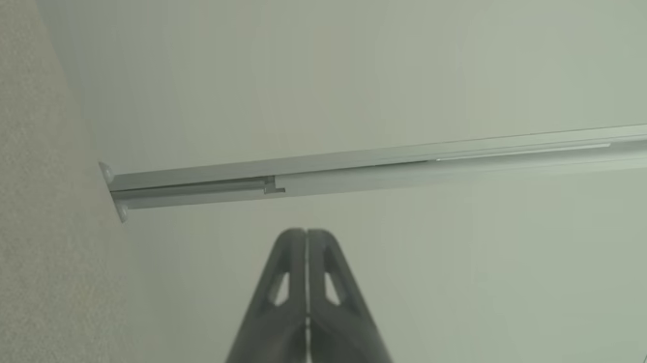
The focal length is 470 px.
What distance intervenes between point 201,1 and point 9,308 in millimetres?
496

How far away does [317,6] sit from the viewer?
646 millimetres

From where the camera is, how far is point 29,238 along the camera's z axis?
0.866 ft

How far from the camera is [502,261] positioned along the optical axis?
892 millimetres

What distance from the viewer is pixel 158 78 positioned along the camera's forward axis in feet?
2.20

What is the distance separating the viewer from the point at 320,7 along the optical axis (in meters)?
0.65

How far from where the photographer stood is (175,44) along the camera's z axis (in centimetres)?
65.0

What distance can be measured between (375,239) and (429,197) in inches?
4.78

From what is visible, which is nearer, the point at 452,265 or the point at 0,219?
the point at 0,219

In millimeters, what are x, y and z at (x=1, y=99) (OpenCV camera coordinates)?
(-180, -46, 260)

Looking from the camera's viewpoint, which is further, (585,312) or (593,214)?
(585,312)

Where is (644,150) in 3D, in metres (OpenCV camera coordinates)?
(0.540, -0.053, 0.797)

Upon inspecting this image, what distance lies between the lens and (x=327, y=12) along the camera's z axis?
651mm

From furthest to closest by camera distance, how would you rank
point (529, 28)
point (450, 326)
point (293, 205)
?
1. point (450, 326)
2. point (293, 205)
3. point (529, 28)

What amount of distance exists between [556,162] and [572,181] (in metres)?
0.06

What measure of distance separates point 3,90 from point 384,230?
656 mm

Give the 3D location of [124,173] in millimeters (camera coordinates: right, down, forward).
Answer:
(-311, -12, 734)

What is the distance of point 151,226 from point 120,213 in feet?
0.18

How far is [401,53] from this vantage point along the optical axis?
689mm

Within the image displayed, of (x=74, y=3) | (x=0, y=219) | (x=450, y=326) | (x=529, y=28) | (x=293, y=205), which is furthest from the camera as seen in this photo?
(x=450, y=326)

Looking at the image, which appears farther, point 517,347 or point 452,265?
point 517,347

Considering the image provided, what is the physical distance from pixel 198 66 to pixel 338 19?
7.99 inches

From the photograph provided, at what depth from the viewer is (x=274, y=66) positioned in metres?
0.68
